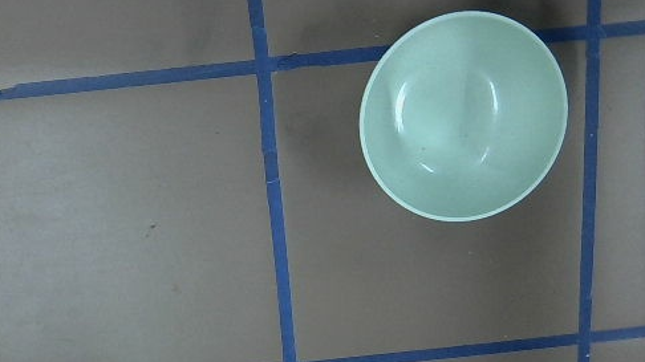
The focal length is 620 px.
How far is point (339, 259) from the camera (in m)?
0.473
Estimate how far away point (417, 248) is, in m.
0.473
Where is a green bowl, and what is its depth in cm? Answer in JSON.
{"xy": [462, 121], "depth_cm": 44.8}
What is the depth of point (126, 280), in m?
0.471
